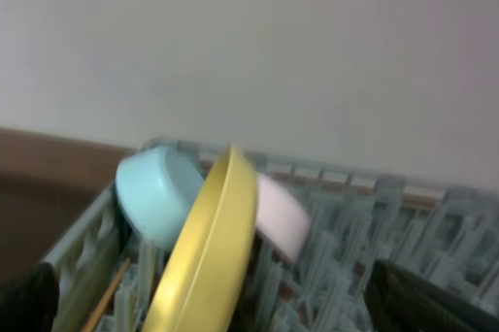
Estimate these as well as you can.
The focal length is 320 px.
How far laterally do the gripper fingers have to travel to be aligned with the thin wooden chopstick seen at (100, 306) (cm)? 9.7 cm to the left
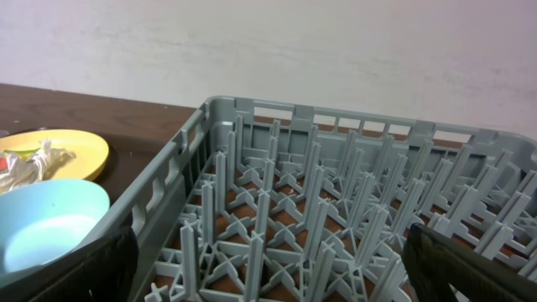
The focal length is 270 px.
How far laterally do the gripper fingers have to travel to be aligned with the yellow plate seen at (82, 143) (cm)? 29.1 cm to the left
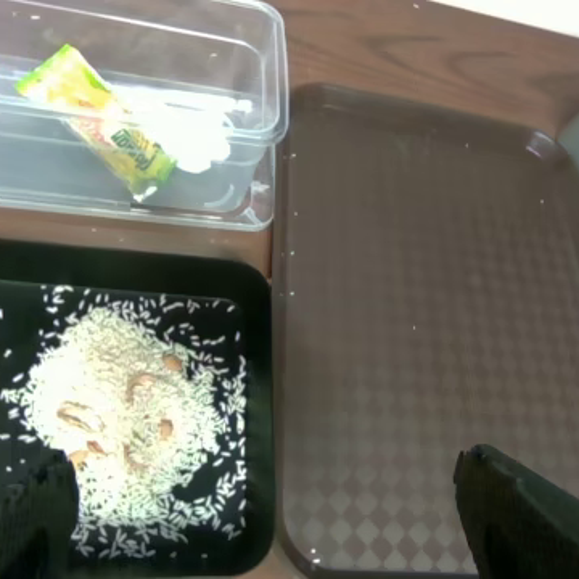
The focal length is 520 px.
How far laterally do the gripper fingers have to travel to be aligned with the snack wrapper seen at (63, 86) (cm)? 15.3 cm to the left
